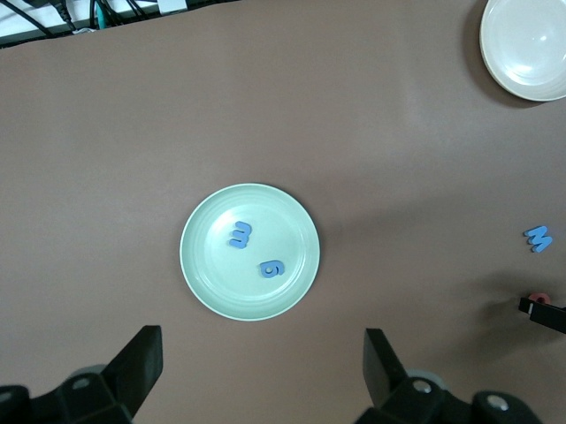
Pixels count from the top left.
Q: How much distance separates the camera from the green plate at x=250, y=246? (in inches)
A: 20.1
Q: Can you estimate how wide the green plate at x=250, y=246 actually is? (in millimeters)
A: 198
